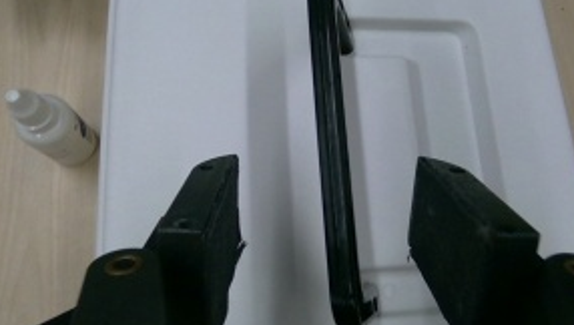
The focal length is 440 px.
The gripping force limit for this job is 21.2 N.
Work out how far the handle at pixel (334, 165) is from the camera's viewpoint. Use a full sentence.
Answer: Seen from the camera, the handle at pixel (334, 165) lies at a depth of 123mm.
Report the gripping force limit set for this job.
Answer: The gripping force limit is 21.2 N.
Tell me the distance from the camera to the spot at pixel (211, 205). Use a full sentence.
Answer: The depth of the spot at pixel (211, 205) is 79mm.
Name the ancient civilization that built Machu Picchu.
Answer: Machu Picchu was built by the Inca civilization.
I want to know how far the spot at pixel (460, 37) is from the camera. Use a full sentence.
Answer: From the viewpoint of this photo, the spot at pixel (460, 37) is 179mm away.
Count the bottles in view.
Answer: One bottle.
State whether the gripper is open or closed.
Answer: It is open.
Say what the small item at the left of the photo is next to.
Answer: The small bottle is next to the large white panel with the black handle.
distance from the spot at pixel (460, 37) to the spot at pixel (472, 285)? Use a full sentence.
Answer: As the crow flies, the spot at pixel (460, 37) to the spot at pixel (472, 285) is 133mm.
